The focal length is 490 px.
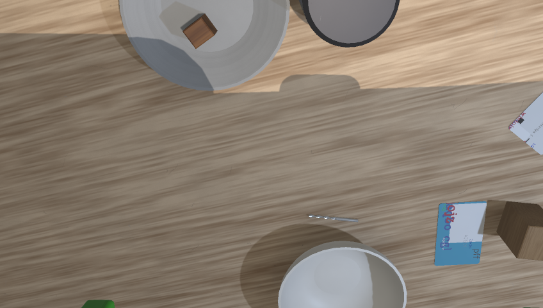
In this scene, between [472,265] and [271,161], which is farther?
[472,265]

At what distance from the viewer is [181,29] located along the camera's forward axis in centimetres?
48.1

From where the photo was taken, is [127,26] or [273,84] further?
[273,84]

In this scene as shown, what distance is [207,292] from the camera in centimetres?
61.3

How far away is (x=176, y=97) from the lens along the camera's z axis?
51.3 cm

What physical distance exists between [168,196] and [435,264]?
330 millimetres

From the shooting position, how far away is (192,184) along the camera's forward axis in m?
0.55

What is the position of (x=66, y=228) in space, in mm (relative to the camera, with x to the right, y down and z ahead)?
(-242, 87, 577)

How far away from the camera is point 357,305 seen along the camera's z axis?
605 mm

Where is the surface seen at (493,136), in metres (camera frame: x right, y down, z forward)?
(0.239, -0.019, 0.527)

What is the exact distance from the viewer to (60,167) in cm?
54.6

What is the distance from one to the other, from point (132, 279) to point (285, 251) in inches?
7.60

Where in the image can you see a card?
[460, 232]

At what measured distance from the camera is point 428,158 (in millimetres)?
538

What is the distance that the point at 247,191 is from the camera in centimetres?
55.6

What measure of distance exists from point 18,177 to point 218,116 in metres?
0.24

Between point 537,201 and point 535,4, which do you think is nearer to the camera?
point 535,4

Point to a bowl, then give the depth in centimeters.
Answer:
(342, 279), 59.8 centimeters

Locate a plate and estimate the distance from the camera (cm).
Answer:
[220,56], 48.9 cm

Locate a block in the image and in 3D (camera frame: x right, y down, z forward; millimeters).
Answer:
[200, 31], at (-66, -114, 454)

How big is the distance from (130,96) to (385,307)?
14.98 inches
